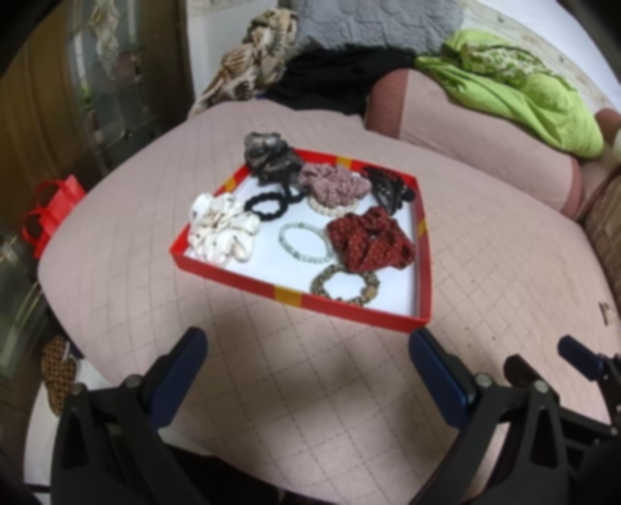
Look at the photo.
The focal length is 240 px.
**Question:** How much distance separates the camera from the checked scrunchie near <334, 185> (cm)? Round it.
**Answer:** around 30 centimetres

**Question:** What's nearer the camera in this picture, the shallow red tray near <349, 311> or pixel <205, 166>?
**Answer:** the shallow red tray near <349, 311>

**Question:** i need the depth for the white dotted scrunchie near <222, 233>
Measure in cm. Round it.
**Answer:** around 23 centimetres

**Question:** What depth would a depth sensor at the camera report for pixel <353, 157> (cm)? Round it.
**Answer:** around 44 centimetres

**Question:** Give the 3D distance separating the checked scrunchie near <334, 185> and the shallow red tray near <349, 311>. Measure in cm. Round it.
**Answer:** around 17 centimetres

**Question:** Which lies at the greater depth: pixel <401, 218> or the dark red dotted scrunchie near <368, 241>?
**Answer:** pixel <401, 218>

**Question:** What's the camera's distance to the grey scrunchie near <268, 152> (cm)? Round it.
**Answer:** around 32 centimetres

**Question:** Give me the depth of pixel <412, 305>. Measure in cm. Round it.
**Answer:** around 22 centimetres

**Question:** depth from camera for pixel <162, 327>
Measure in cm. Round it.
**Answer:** around 20 centimetres

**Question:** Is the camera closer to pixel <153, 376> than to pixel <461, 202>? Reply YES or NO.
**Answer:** YES

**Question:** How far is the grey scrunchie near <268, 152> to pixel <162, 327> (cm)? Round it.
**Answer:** around 27 centimetres

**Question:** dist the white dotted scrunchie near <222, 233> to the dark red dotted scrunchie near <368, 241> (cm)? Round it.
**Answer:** around 15 centimetres

